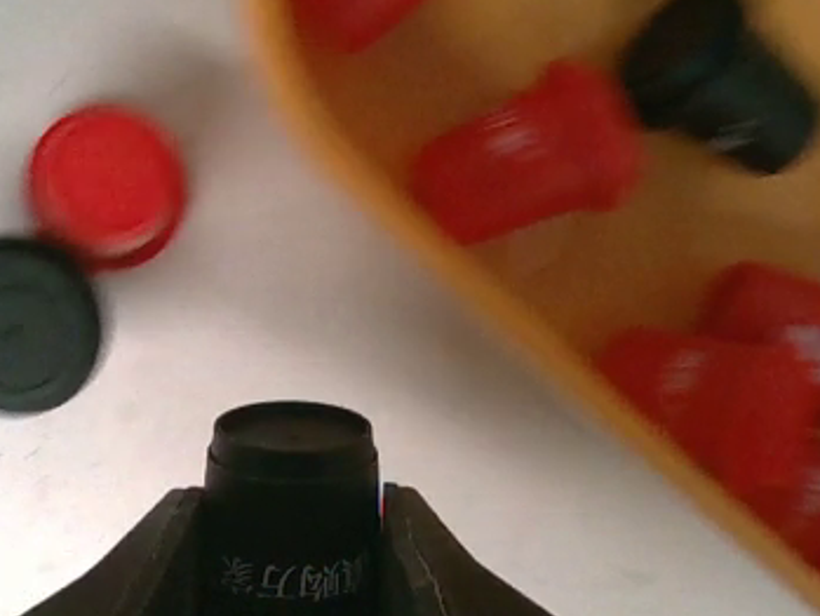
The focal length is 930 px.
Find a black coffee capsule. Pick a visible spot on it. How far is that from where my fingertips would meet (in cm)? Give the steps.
Where the fingertips would meet: pixel (258, 518), depth ≈ 14.9 cm
Black coffee capsule: pixel (701, 76), depth ≈ 19.9 cm
Ahead = object depth − fingertip depth = 19.9 − 14.9 = 5.0 cm
Right of the fingertips ≈ 9.4 cm
Down from the fingertips ≈ -9.0 cm
Straight-line distance = √(ahead² + right² + down²) = √(5.0² + 9.4² + (-9.0)²) = 13.9 cm
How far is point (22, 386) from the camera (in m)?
0.18
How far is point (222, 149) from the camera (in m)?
0.22
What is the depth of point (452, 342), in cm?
23.3
